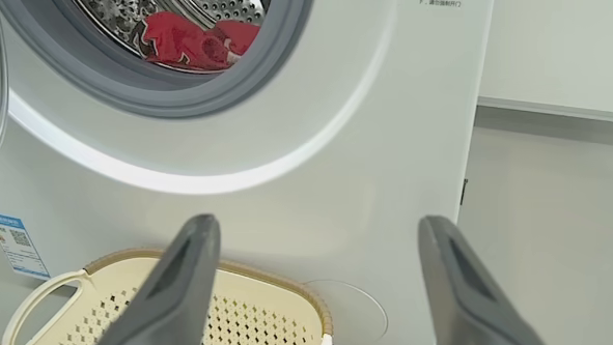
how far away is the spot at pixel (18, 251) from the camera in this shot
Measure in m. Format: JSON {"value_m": 0.631}
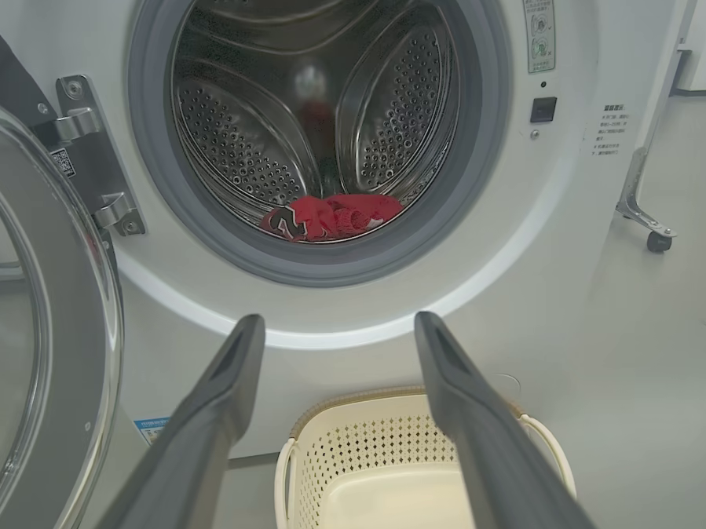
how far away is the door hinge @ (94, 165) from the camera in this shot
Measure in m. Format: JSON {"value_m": 0.290}
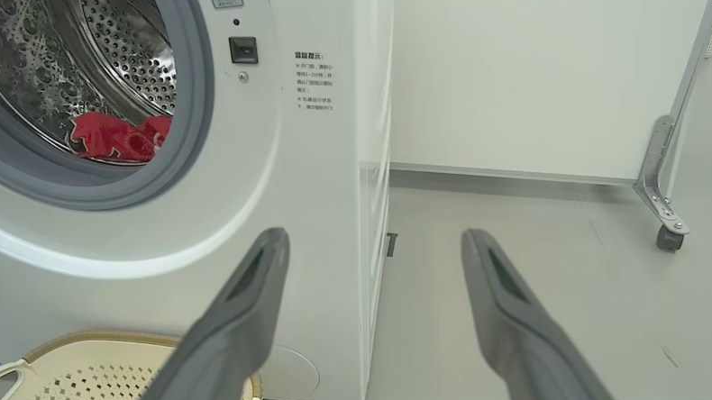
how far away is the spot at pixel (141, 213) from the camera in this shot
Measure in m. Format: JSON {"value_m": 0.436}
